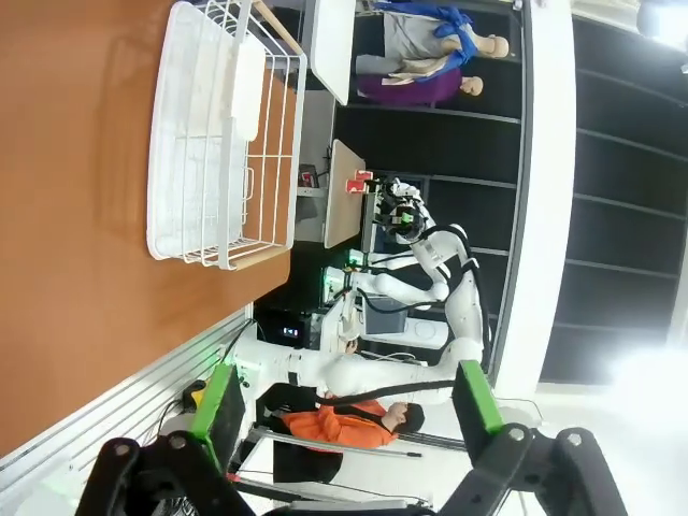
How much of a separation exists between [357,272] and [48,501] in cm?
212.1

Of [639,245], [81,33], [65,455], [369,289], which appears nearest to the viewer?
[81,33]

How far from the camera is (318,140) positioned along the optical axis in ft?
9.088

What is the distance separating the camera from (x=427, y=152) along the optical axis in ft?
10.387

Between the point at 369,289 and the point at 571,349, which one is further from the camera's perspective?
the point at 571,349

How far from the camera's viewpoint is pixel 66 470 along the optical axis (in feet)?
1.317

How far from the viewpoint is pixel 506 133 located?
3.010 meters

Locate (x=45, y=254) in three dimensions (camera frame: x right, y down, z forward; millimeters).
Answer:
(-329, -11, 342)

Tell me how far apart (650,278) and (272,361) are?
12.031 ft

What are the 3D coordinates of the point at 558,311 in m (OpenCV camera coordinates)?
(1.942, 0.429, 3.146)

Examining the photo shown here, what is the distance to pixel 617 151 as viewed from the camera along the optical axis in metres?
2.786

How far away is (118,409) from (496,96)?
11.092ft

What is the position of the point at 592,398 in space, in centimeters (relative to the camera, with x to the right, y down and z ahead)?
(241.8, 130.6, 308.7)

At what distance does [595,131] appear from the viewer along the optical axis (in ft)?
9.196

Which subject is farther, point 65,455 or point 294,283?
point 294,283

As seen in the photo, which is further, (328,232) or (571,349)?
(571,349)

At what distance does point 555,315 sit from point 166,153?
3.467 metres

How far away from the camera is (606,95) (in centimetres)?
271.3

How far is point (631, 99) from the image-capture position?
2.667 metres

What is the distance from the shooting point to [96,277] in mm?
432

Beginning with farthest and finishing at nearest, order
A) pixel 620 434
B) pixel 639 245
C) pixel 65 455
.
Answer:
1. pixel 639 245
2. pixel 620 434
3. pixel 65 455

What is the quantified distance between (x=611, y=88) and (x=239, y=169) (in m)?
3.534

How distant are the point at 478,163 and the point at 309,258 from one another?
76.51 inches
